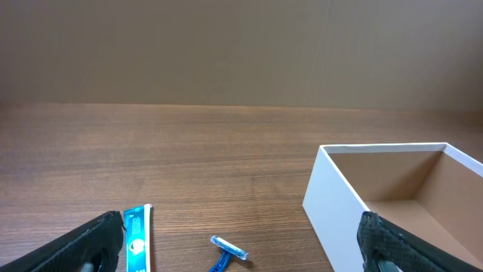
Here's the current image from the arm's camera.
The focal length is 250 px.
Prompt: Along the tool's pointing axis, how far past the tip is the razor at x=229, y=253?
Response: 11 centimeters

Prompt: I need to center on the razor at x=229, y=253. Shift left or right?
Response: left

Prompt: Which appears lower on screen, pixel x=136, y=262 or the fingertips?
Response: pixel x=136, y=262

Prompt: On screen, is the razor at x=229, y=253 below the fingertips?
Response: yes

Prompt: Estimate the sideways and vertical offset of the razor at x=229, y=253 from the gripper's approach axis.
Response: 1 centimeter left, 16 centimeters down

